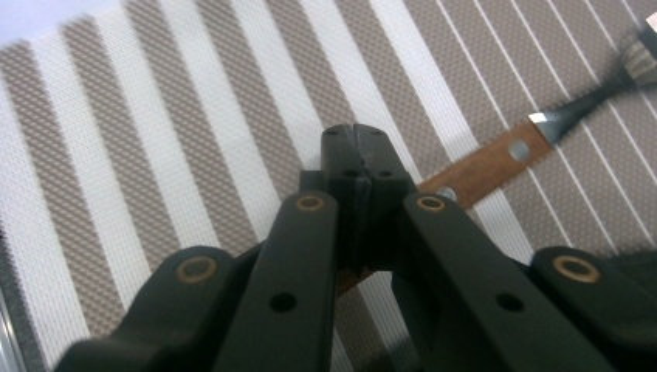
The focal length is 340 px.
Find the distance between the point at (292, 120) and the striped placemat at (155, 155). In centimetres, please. roughly 4.5 cm
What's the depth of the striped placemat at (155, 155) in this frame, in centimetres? I'd estimate 10.8 cm.
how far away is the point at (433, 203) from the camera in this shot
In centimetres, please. About 8.0 cm from the camera.
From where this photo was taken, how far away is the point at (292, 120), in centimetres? It's roughly 11.1 cm from the lens.
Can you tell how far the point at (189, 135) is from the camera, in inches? About 4.3 in from the camera.
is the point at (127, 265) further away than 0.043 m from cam Yep
